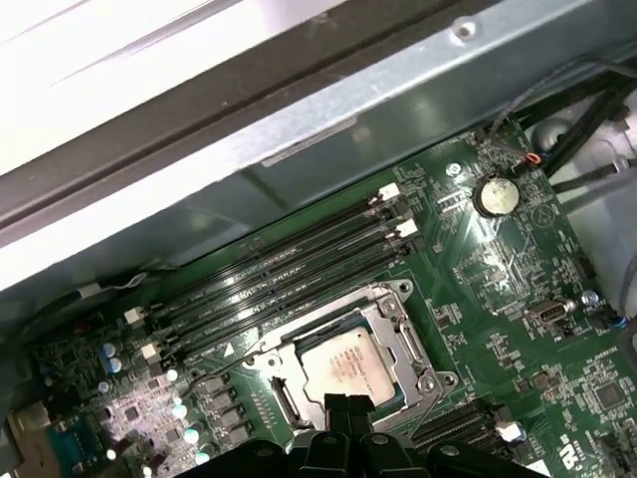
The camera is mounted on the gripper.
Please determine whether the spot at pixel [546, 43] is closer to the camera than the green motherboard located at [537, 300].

Yes.

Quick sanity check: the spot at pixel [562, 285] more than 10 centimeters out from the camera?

Yes.

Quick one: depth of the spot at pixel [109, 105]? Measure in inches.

9.9

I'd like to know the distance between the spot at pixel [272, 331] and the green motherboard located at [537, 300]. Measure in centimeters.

14.6

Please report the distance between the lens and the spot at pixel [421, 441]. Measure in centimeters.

20.9

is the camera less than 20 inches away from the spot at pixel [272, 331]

Yes.

